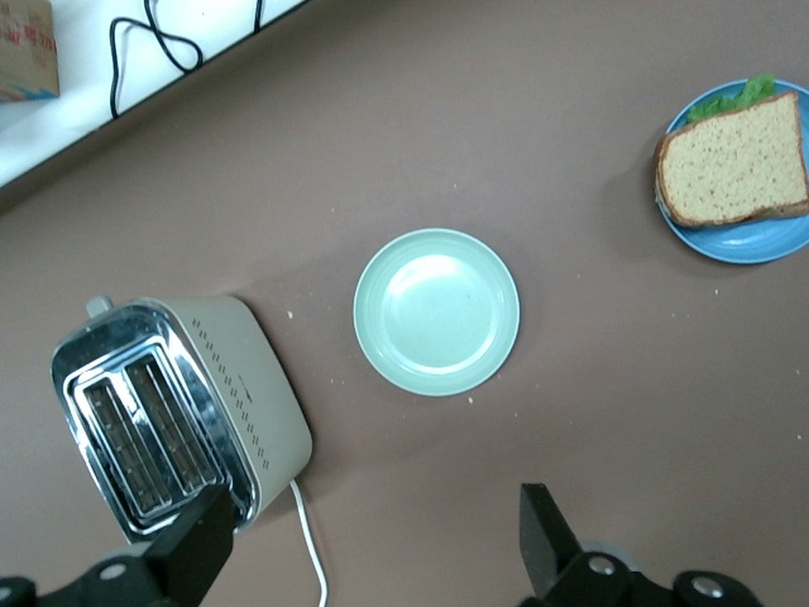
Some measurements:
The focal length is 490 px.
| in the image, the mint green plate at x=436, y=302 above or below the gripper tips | above |
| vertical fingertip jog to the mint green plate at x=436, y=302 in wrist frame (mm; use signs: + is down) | -31 |
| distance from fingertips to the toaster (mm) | 364 |
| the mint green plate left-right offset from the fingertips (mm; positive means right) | 44 |
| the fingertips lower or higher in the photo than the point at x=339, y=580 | higher |
